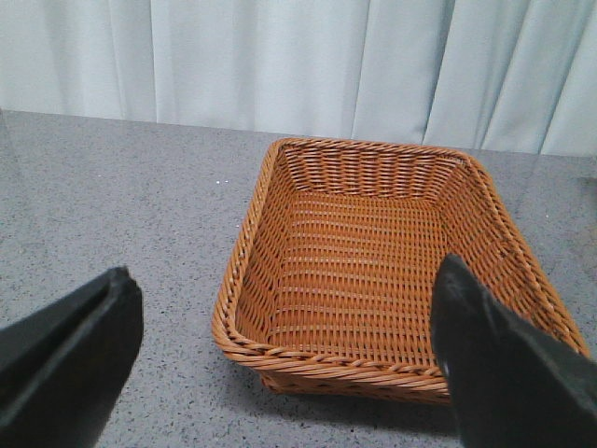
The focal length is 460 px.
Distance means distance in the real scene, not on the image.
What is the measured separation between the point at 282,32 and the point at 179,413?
1.720ft

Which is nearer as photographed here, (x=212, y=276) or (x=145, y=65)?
(x=212, y=276)

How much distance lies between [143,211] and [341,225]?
0.736 ft

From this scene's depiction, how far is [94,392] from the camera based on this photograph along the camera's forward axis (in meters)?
0.082

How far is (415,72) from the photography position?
0.672 meters

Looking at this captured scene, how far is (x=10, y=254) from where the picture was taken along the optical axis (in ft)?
1.443

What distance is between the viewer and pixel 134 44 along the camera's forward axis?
26.23 inches

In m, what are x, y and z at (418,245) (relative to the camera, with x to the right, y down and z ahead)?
(0.123, 0.044, 0.474)

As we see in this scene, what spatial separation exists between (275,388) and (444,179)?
33.0cm

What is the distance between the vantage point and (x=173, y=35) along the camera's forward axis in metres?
0.656

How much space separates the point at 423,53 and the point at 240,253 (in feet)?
1.491

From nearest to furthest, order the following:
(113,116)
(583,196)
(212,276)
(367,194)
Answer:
1. (212,276)
2. (367,194)
3. (583,196)
4. (113,116)

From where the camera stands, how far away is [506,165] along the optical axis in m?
0.693

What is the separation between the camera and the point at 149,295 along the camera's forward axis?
40.4cm

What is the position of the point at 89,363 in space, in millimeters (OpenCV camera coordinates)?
(-36, 28, 80)

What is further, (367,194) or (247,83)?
(247,83)

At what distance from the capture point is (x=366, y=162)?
550mm

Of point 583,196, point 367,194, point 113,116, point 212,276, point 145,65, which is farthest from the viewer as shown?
point 113,116

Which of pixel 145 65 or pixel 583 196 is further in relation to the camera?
pixel 145 65

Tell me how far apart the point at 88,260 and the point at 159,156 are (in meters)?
0.235

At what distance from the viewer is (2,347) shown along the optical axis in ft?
0.220

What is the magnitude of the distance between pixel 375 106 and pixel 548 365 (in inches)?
26.00

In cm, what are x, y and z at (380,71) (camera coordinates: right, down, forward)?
(11.8, -19.3, 67.0)
